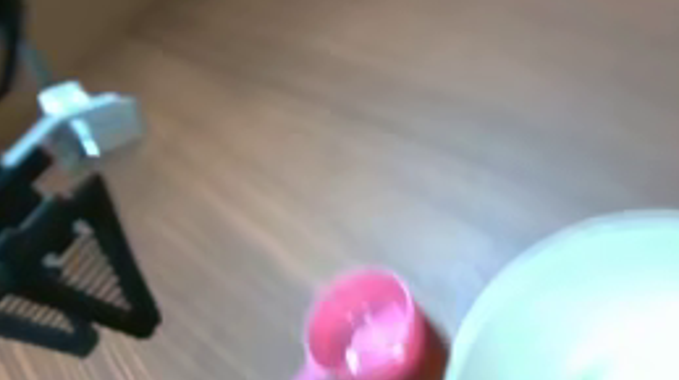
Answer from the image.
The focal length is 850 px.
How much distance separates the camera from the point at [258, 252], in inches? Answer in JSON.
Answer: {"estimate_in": 26.1}
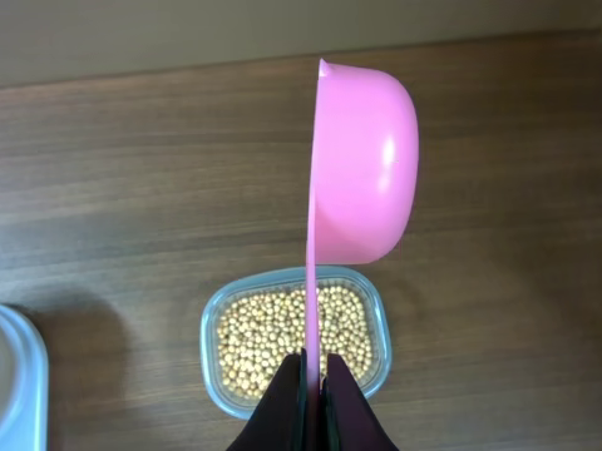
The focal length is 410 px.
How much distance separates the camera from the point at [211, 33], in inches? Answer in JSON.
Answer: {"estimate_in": 18.5}
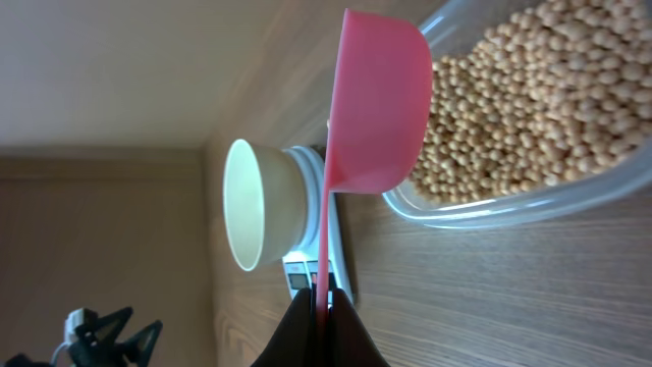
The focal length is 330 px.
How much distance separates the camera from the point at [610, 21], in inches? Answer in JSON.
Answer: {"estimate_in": 5.7}
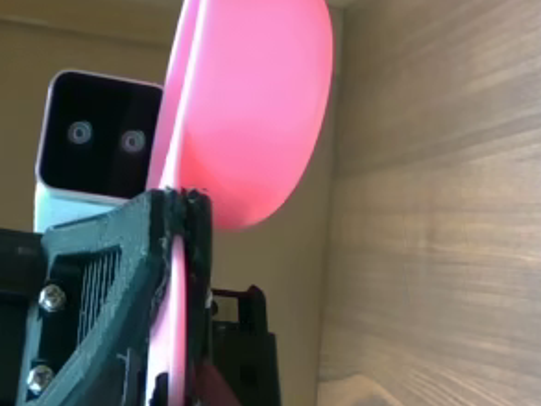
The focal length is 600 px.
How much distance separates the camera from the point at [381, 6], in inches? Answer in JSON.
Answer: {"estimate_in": 34.7}
